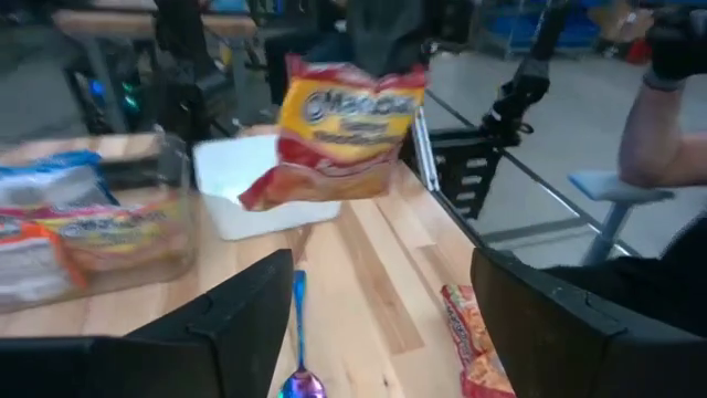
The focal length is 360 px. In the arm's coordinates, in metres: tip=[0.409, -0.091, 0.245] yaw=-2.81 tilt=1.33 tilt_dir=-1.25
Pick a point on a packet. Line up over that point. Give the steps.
Packet: at (40, 276)
Spot straight below the gripper: below the picture
Offset right in the picture ≈ -0.329 m
Offset up in the picture ≈ 0.181 m
Picture right, in the arm's axes = (cos(yaw), sin(yaw)) = (cos(-2.81), sin(-2.81)) = (-0.946, -0.326)
Picture up, in the arm's axes = (-sin(yaw), cos(yaw)) = (0.326, -0.946)
Move = offset right * picture right + offset up * picture up = -0.329 * (-0.946, -0.326) + 0.181 * (0.326, -0.946) = (0.370, -0.064) m
Target = tip + move = (0.409, -0.091) + (0.370, -0.064) = (0.779, -0.155) m
Length of the move = sqrt(0.370^2 + (-0.064)^2) = 0.375 m
Lined up already (within 0.02 m)? 0.375 >= 0.02, so no
